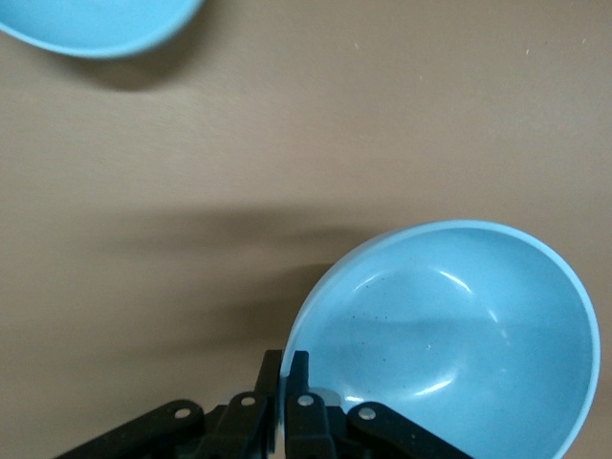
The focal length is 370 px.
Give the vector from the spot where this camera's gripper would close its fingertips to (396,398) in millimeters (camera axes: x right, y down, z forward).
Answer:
(55, 22, 23)

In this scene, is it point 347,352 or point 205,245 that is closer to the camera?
point 347,352

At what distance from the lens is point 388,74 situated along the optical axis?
26.5 cm

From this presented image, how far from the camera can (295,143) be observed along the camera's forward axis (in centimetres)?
25.9

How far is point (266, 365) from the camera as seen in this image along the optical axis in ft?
0.48

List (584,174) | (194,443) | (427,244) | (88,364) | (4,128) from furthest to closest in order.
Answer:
(584,174), (88,364), (4,128), (427,244), (194,443)

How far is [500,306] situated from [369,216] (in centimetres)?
12.9

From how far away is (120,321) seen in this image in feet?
0.83

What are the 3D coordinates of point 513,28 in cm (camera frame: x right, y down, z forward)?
(15.7, -15.7, 28.1)

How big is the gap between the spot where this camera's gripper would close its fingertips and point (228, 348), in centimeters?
12.5

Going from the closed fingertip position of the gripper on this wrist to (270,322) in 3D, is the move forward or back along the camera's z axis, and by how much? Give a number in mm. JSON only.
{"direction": "forward", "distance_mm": 116}

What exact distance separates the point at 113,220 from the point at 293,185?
0.12 meters

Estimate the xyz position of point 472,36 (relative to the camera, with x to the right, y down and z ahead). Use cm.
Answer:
(12.2, -14.7, 27.4)

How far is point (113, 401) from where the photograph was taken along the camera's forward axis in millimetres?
264

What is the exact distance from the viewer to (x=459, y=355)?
184mm

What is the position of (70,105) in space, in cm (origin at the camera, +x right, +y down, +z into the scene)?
(-14.4, -7.7, 22.2)

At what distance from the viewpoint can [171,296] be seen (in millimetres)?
260

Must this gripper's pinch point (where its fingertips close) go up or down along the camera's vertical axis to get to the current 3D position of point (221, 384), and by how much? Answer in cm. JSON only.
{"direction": "down", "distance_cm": 5.3}

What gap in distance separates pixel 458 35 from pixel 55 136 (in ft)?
0.93

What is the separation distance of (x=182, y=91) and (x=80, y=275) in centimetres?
13.8

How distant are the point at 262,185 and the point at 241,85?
6.7 cm

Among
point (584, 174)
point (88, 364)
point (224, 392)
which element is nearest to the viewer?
point (88, 364)

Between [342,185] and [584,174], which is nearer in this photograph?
[342,185]

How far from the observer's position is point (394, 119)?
273 millimetres

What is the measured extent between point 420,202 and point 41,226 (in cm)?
26.3

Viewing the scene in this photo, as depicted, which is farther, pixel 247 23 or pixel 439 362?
pixel 247 23

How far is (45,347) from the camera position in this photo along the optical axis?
0.25 meters
